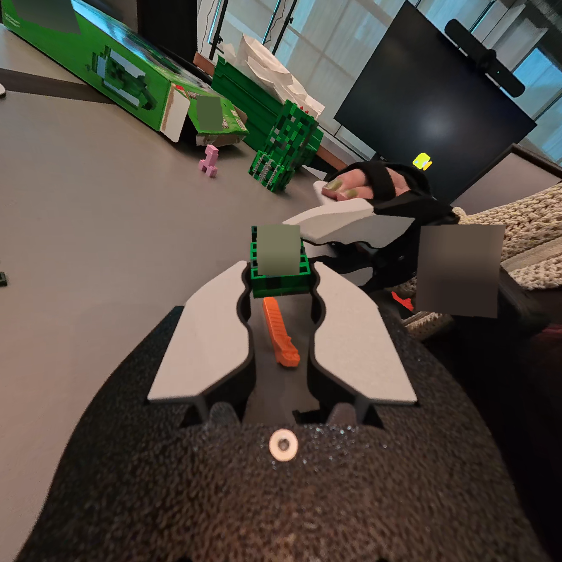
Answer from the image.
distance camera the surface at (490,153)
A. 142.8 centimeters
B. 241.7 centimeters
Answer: B.
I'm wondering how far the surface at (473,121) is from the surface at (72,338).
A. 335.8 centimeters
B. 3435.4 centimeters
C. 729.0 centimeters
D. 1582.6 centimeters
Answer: A.
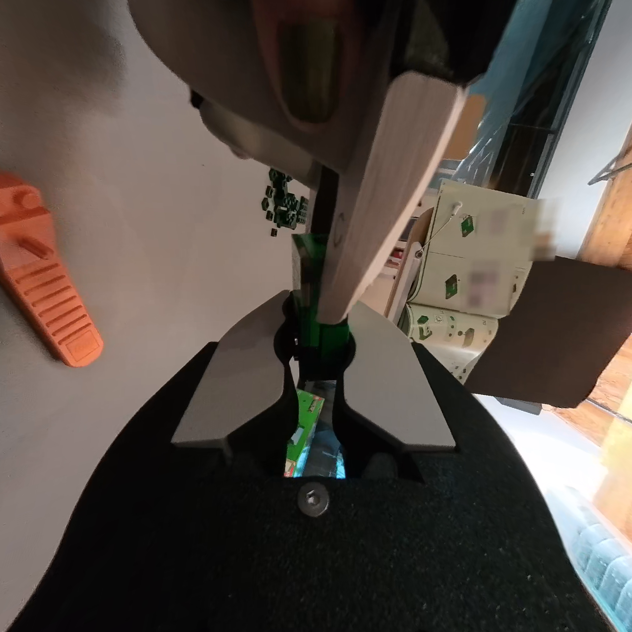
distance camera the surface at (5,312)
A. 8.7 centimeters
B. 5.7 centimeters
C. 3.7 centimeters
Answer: A.
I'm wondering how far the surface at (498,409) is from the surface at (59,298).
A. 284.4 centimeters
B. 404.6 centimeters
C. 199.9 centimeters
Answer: B.
